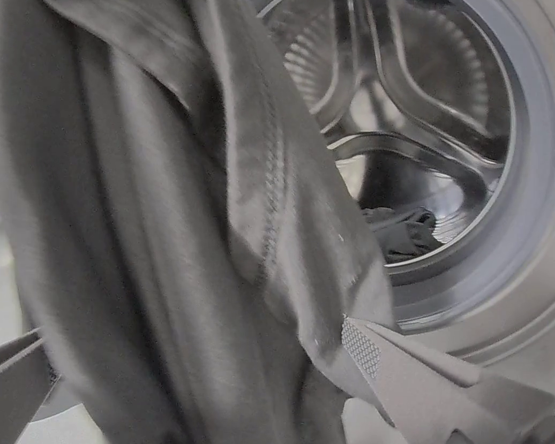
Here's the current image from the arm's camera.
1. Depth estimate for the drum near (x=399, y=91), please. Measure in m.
Around 0.40m.
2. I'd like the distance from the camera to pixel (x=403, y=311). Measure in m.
Around 0.25m.
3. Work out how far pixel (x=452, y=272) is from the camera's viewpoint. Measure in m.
Around 0.24m.
